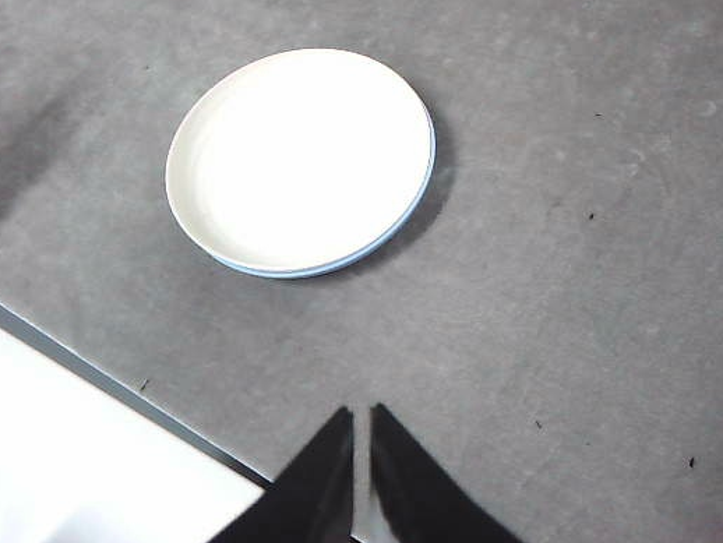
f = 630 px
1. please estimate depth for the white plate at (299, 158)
0.494 metres
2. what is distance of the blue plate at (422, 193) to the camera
0.438 metres
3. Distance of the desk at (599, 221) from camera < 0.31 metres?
nope
